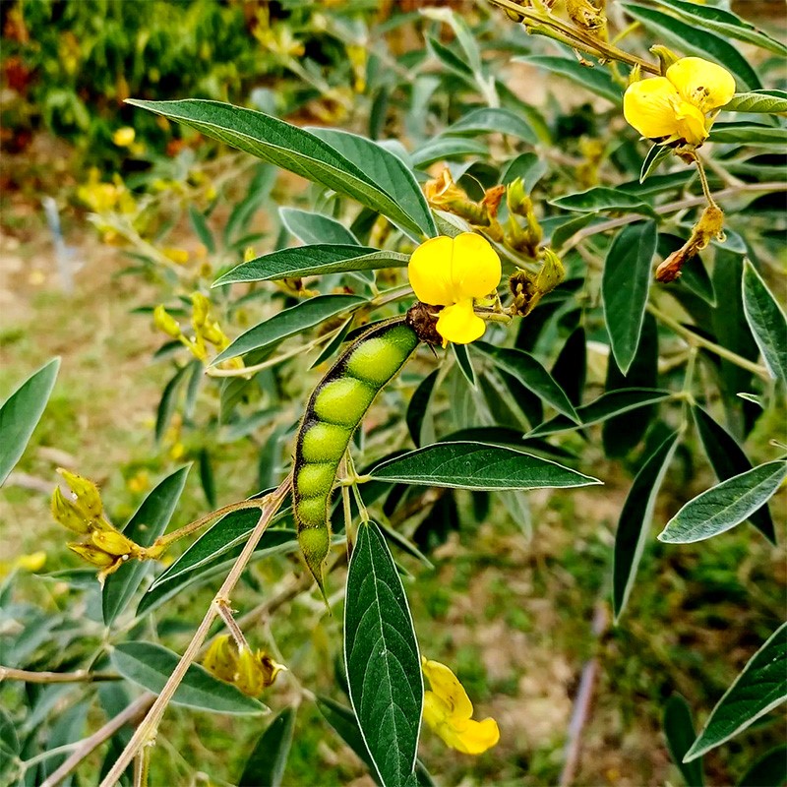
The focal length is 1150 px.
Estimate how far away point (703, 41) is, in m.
0.316
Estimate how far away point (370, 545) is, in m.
0.275
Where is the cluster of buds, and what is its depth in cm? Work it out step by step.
Location: (91, 526)
Edges: (58, 469), (119, 567)
Apparent size = √((119 - 58)² + (567 - 469)²) = 115 px
True size ≈ 2.6 cm
Distance from the camera = focal length · true size / apparent size = 1150 · 2.6 / 115 = 26.0 cm
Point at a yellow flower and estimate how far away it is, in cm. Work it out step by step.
Location: (455, 281)
Edges: (452, 238), (459, 343)
Apparent size = √((459 - 452)² + (343 - 238)²) = 105 px
True size ≈ 2.2 cm
Distance from the camera = focal length · true size / apparent size = 1150 · 2.2 / 105 = 24.1 cm
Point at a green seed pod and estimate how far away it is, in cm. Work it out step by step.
Location: (339, 428)
Edges: (306, 564), (389, 320)
Apparent size = √((389 - 306)² + (564 - 320)²) = 258 px
True size ≈ 5.6 cm
Distance from the camera = focal length · true size / apparent size = 1150 · 5.6 / 258 = 25.0 cm
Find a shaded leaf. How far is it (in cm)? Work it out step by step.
Location: (476, 467)
Edges: (374, 467), (598, 481)
Apparent size = √((598 - 374)² + (481 - 467)²) = 224 px
True size ≈ 5.3 cm
Distance from the camera = focal length · true size / apparent size = 1150 · 5.3 / 224 = 27.2 cm
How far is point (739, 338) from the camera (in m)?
0.363
